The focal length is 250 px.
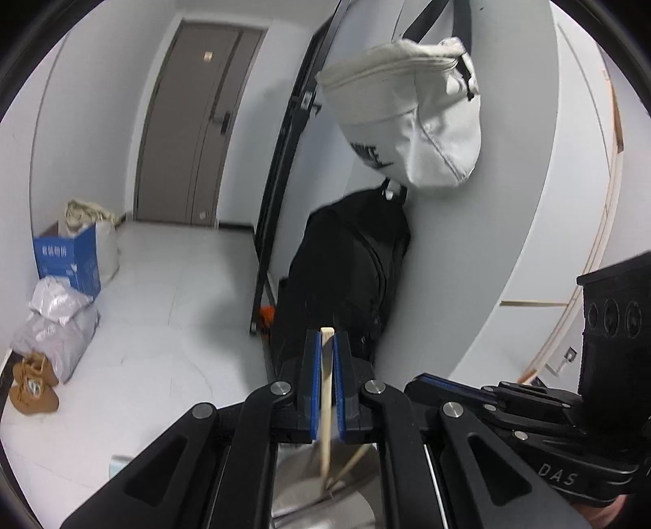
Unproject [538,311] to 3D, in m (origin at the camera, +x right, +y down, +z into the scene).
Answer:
(0.497, 0.076, 0.421)

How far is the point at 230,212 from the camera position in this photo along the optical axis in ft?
7.200

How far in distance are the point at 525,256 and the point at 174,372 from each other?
1040 millimetres

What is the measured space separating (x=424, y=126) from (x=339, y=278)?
258mm

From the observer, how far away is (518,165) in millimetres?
234

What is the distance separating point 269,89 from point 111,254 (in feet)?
5.988

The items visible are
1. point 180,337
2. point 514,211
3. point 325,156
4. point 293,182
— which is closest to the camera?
point 514,211

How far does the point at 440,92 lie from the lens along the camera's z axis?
0.714ft

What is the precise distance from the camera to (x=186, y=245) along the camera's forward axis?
1.705 metres

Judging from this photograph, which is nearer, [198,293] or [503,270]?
[503,270]

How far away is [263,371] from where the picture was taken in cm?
92.5

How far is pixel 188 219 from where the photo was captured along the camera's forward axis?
2.073 meters

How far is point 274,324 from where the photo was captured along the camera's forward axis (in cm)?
61.7

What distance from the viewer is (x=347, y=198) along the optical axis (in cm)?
45.8

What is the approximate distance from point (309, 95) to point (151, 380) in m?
1.129

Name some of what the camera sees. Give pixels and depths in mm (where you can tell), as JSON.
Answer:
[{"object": "blue box", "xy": [67, 261]}, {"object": "brown door", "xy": [191, 122], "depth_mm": 1632}, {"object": "white bag", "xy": [407, 114], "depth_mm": 235}, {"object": "black backpack", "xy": [350, 277], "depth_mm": 373}, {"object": "shiny metal container", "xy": [301, 480]}, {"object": "pale wooden chopstick", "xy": [326, 391], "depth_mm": 114}]

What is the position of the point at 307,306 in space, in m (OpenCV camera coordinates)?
(-0.032, 0.053, 0.470)

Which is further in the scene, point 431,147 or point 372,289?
point 372,289
